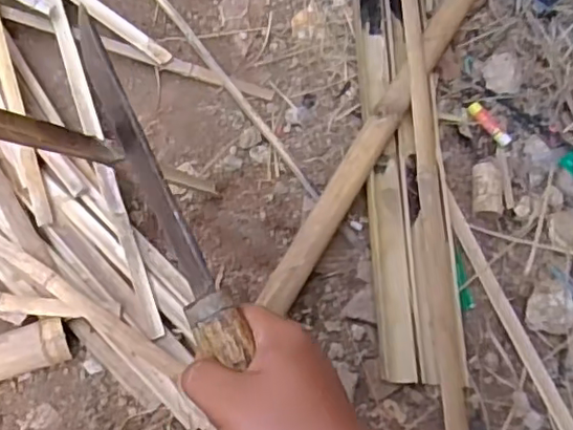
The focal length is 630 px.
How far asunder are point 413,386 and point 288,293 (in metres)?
0.181

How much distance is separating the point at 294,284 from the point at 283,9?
0.480 metres

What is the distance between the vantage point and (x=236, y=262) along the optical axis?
0.773 meters

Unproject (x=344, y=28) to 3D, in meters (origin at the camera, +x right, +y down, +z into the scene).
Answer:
(0.089, -0.289, 0.966)

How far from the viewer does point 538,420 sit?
76.3 centimetres

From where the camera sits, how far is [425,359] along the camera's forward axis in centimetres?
75.6

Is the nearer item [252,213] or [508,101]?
[252,213]

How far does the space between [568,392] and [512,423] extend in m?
0.077

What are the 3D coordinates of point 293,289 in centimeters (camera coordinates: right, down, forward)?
(0.7, 8.4, 72.0)

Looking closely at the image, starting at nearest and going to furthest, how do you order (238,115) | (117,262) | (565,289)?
(117,262) → (565,289) → (238,115)

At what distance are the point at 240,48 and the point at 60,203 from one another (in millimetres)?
371

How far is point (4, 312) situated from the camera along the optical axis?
0.680 meters

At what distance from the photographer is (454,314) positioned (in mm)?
770

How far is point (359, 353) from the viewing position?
75.7 cm

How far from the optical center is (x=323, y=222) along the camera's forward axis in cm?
74.6

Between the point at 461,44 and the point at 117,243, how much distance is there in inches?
23.69

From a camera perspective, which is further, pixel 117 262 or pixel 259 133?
pixel 259 133

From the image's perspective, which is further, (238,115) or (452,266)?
(238,115)

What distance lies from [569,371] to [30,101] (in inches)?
29.30

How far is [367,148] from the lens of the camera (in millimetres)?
792

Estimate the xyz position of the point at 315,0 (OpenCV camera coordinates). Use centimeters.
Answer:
(4.7, -34.3, 99.0)

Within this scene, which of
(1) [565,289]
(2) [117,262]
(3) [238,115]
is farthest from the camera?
(3) [238,115]

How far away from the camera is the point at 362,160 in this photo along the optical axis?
78.7cm
